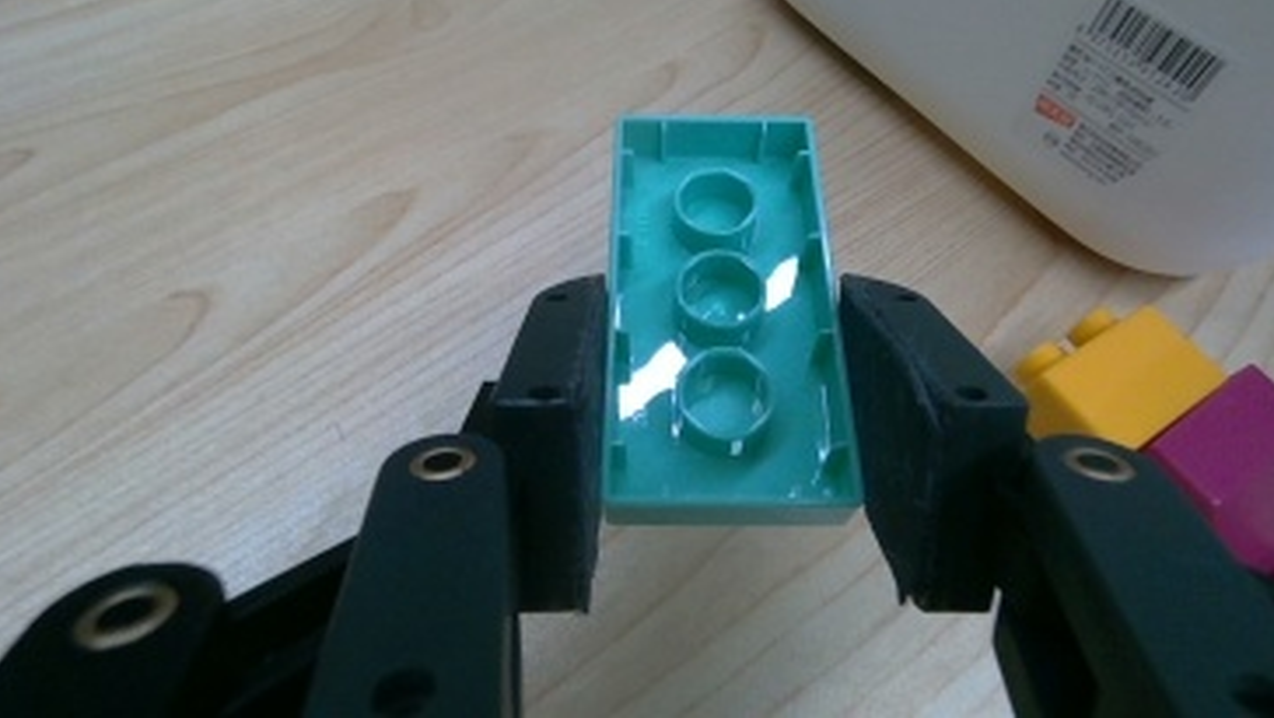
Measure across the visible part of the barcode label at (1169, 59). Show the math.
True size ≈ 2.3 cm
Endpoints: (1098, 16), (1209, 83)
Size in the image = √((1209 - 1098)² + (83 - 16)²) = 130 px
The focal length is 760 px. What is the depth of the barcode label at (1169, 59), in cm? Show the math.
Distance = focal length · true size / size in the image = 760 · 2.3 / 130 = 13.4 cm
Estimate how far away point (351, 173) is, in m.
0.19
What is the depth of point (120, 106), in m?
0.19
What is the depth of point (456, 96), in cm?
20.5
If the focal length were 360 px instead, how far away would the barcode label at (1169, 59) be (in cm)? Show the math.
Distance = focal length · true size / size in the image = 360 · 2.3 / 130 = 6.4 cm
